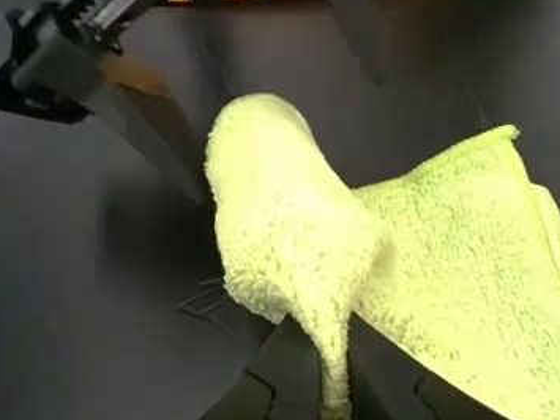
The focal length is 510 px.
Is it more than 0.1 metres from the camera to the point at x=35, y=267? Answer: Yep.
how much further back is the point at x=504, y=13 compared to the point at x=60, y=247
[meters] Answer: Approx. 0.074 metres.
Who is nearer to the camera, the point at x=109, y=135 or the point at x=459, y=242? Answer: The point at x=459, y=242.
